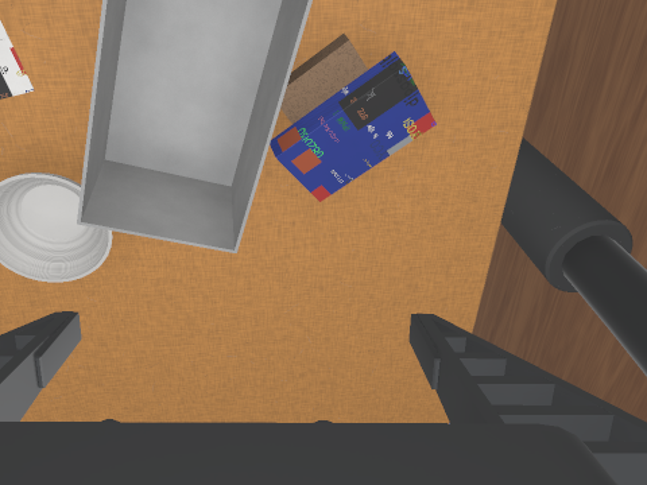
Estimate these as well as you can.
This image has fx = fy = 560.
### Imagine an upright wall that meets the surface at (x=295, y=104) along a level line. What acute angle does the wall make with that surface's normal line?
0°

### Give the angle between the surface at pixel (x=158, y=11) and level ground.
0°

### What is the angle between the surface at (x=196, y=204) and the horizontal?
90°

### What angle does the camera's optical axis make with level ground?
55°

